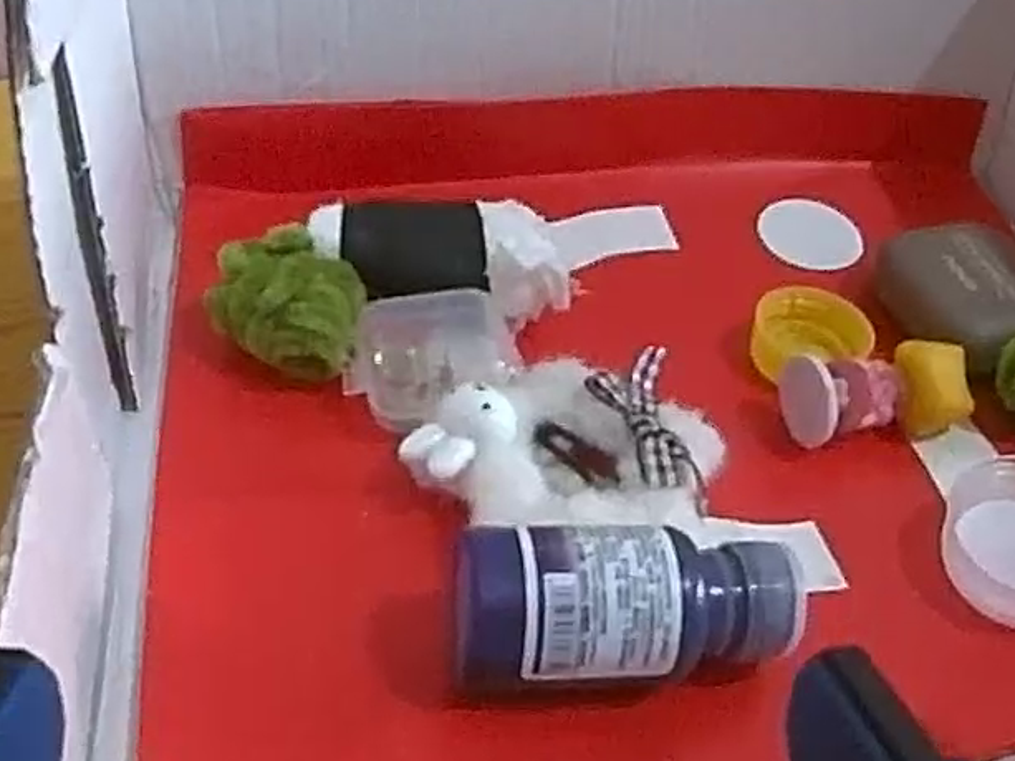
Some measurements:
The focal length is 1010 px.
**Question:** To set a sponge in the opposite half of the image from the yellow cap at (810, 328), should the robot put it in the right or left half?
**Answer:** left

**Question:** If the black roll at (411, 239) were turned to face toward the yellow cap at (810, 328), which way would it face in the image, left or right?
**Answer:** right

**Question:** Suppose the image is mirrored top-to-bottom; is the dark blue bottle at (621, 611) then positioned higher in it than the white plush bunny at (505, 435)?
**Answer:** yes

**Question:** Viewing this photo on a small screen that starts at the top and scrolls down, which of the black roll at (411, 239) or the dark blue bottle at (621, 611) comes into view first?
**Answer:** the black roll

**Question:** If this photo were flipped left-to-right, would the black roll at (411, 239) appear to the left or right of the dark blue bottle at (621, 611)?
**Answer:** right

